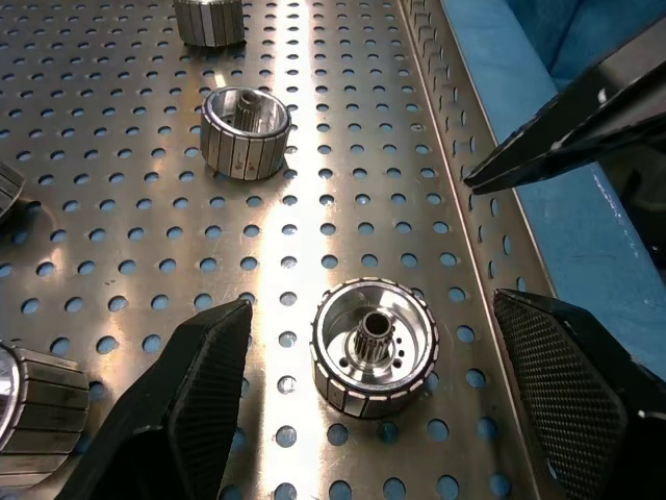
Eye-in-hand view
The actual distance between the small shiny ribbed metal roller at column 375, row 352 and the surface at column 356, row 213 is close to 6.9 centimeters.
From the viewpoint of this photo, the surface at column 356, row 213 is 15.9 centimeters away.
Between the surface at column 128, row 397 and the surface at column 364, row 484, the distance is 6.9 centimeters.
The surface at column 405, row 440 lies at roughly 11.3 centimeters from the camera.
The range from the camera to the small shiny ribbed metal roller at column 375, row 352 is 10.3 centimeters.
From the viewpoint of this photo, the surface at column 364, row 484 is 10.6 centimeters away.
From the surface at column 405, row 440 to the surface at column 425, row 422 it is 0.8 centimeters.
